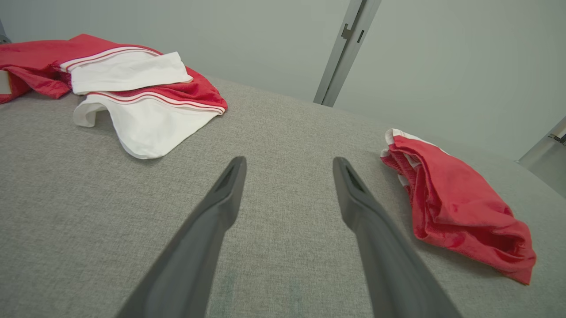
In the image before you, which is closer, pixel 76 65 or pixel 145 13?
pixel 76 65

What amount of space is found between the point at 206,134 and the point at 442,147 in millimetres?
452

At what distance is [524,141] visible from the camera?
0.871 meters

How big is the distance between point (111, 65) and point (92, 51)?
40 millimetres

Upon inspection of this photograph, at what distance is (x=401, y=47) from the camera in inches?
25.50

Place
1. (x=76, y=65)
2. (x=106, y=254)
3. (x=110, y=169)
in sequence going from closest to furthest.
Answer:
1. (x=106, y=254)
2. (x=110, y=169)
3. (x=76, y=65)

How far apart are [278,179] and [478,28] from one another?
0.806m

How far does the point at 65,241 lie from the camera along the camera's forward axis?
0.462 ft

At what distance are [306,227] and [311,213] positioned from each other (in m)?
0.017

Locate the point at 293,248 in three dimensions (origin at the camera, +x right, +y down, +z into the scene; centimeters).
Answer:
(0.8, 8.1, 18.0)

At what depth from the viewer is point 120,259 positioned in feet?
0.470

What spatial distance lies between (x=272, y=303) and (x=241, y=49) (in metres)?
0.655

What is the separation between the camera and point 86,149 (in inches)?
7.81

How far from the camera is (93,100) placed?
0.199 m

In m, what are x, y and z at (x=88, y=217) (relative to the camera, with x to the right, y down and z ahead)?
(-0.147, 0.049, 0.156)

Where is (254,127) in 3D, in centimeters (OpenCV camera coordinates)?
(-4.0, -3.3, 29.2)

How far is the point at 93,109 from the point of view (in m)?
0.205

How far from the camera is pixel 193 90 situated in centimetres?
30.0

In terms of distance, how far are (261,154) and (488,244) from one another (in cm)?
24.9

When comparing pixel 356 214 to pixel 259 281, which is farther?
pixel 259 281

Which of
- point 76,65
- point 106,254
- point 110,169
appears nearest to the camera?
point 106,254

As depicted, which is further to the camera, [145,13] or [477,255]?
[145,13]

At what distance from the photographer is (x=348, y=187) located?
0.085 meters
